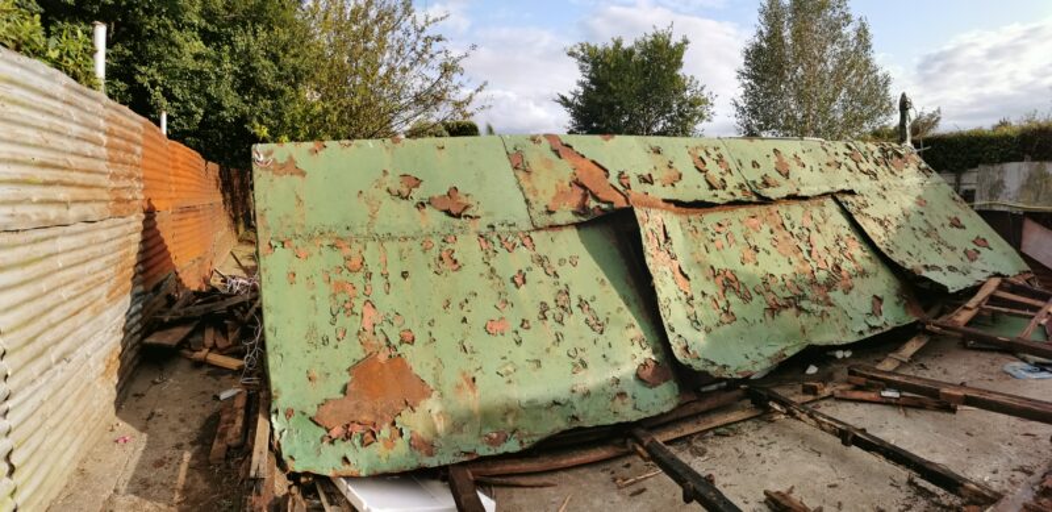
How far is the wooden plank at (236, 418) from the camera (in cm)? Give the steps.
Endpoints: (243, 390), (234, 447)
Actual size ≈ 32.7 cm
Size in pixels = √((243 - 234)² + (447 - 390)²) = 58 px
Focal length ≈ 540 px
Distance from the camera = focal length · actual size / size in pixels = 540 · 32.7 / 58 = 304.4 cm
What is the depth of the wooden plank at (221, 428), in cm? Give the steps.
Endpoints: (231, 399), (215, 463)
Actual size ≈ 37.0 cm
Size in pixels = √((231 - 215)² + (463 - 399)²) = 66 px
Distance from the camera = focal length · actual size / size in pixels = 540 · 37.0 / 66 = 302.7 cm
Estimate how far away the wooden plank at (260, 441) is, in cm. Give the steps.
Endpoints: (261, 392), (252, 478)
Actual size ≈ 40.4 cm
Size in pixels = √((261 - 252)² + (478 - 392)²) = 86 px
Distance from the camera = focal length · actual size / size in pixels = 540 · 40.4 / 86 = 253.7 cm
